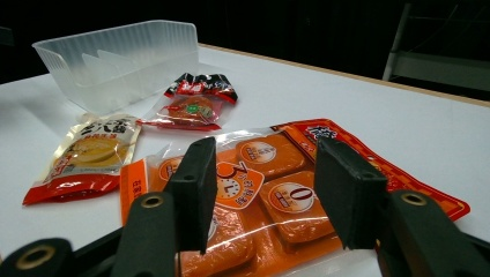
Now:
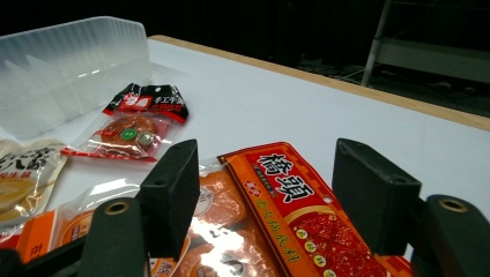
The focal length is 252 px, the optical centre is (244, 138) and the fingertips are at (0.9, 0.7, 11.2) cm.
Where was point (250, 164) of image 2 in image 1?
[300, 131]
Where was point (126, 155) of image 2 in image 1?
[192, 124]
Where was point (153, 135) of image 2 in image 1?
[211, 111]
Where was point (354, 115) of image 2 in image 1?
[385, 100]
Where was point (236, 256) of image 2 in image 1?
[305, 186]
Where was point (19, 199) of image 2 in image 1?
[111, 152]
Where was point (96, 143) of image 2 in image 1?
[164, 116]
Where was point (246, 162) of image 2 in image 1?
[297, 130]
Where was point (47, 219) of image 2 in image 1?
[139, 165]
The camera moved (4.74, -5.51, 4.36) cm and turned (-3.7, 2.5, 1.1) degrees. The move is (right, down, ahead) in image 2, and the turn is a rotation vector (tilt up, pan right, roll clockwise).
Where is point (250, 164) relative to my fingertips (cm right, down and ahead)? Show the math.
Same point in image 1: (300, 131)
Lens distortion: small
Corrected for the turn = (300, 131) rotated by (3.7, -2.5, -1.1) degrees = (288, 114)
Disparity in y = 114 - 164 = -50 px
Pixels from centre = 114 - 138 = -24 px
Depth = (focal length * move down - pixels from centre * move ahead) / disparity = (252 * (-5.51) - (-24) * 4.36) / (-50) = (-1388.52 - (-104.64)) / (-50) = -1283.88 / (-50) = 25.7 cm
Right of the camera = (x - centre x) * depth / focal length = (250 - 244) * 25.7 / 252 = 0.6 cm
Down from the camera = (y - centre y) * depth / focal length = (164 - 138) * 25.7 / 252 = 2.7 cm
From the fingertips = (right, down, depth) - fingertips = (0.6, 2.7, 25.7) - (0.9, 0.7, 11.2) = (-0.3, 2.0, 14.5) cm
Would closing now pinch that exact spot? no
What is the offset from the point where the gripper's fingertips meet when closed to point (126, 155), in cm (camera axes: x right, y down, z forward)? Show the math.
Same point in image 1: (192, 124)
Lens distortion: small
Corrected for the turn = (192, 124) rotated by (3.7, -2.5, -1.1) degrees = (180, 108)
Disparity in x = 180 - 126 = 54 px
Pixels from centre = 180 - 244 = -64 px
Depth = (focal length * move right - pixels from centre * move ahead) / disparity = (252 * 4.74 - (-64) * 4.36) / 54 = (1194.48 - (-279.04)) / 54 = 1473.52 / 54 = 27.3 cm
Right of the camera = (x - centre x) * depth / focal length = (126 - 244) * 27.3 / 252 = -12.8 cm
Down from the camera = (y - centre y) * depth / focal length = (155 - 138) * 27.3 / 252 = 1.8 cm
From the fingertips = (right, down, depth) - fingertips = (-12.8, 1.8, 27.3) - (0.9, 0.7, 11.2) = (-13.7, 1.1, 16.1) cm
Would closing now pinch that exact spot? no
